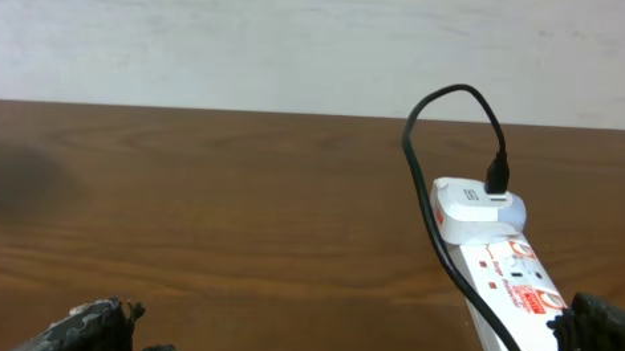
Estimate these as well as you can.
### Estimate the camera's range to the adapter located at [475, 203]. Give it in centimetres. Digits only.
33

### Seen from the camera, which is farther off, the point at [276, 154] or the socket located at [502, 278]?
point at [276, 154]

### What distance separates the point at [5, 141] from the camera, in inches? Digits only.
21

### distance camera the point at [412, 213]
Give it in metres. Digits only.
0.41

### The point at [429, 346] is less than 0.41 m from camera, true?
yes

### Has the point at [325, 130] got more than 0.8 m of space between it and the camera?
no

